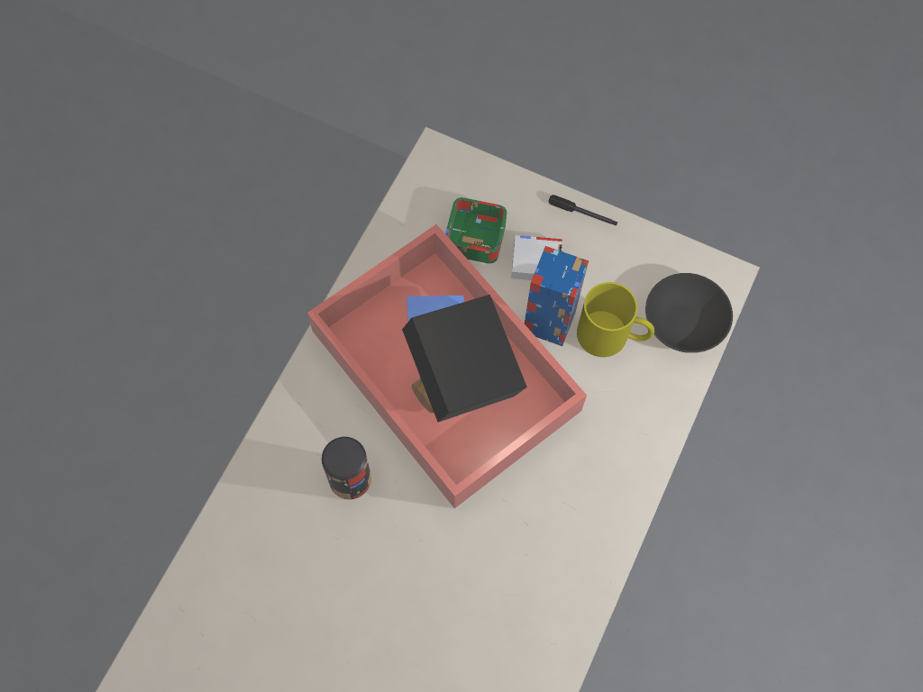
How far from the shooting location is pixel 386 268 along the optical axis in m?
1.835

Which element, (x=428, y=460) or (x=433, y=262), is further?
(x=433, y=262)

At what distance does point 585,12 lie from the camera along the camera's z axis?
296.6cm

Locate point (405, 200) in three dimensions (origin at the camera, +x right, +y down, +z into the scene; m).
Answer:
(-0.098, -0.253, 1.961)

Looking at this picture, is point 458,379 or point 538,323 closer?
point 458,379

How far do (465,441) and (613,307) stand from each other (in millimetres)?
331

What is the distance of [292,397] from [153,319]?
3.028 feet

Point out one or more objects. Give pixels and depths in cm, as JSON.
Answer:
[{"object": "mug", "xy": [609, 314], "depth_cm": 187.9}, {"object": "box", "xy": [554, 295], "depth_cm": 169.9}]

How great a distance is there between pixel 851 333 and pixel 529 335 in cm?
115.9

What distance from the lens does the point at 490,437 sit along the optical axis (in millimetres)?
1796

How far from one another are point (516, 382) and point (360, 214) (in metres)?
1.119

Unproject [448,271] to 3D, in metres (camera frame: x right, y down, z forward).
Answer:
(-0.022, -0.125, 1.907)

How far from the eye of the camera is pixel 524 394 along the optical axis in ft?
5.987

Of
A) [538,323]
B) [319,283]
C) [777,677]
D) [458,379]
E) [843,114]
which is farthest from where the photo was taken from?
[843,114]

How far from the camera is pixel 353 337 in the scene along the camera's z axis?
1859 mm

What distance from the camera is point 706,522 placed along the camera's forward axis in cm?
245.3

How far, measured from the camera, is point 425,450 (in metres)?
1.712

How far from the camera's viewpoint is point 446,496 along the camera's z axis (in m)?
1.746
